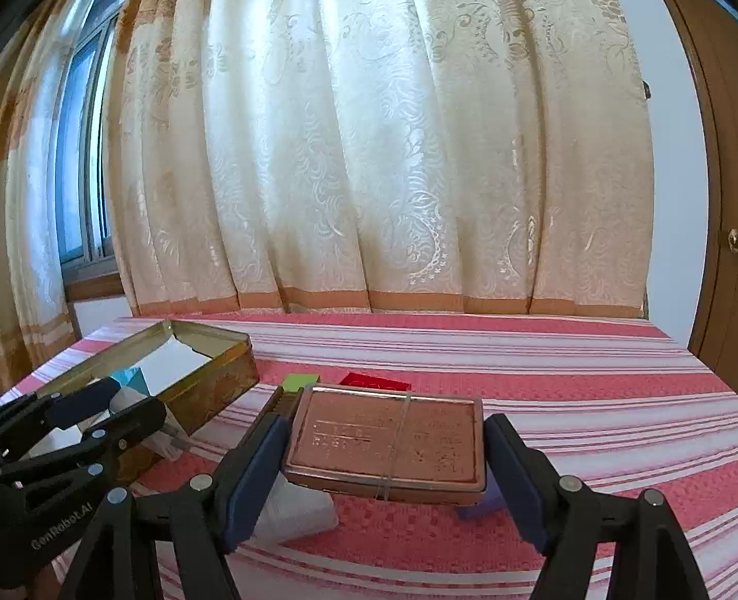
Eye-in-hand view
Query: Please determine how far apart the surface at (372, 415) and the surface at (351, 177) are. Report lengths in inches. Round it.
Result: 17 inches.
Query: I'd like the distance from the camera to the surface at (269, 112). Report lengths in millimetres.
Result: 469 millimetres.
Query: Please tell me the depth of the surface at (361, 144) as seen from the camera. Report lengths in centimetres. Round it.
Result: 45 centimetres.
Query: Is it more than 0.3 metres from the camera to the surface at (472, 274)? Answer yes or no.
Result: Yes.
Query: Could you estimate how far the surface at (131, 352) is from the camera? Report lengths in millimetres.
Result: 347 millimetres.
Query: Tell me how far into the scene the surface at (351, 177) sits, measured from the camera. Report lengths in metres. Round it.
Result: 0.47 metres.
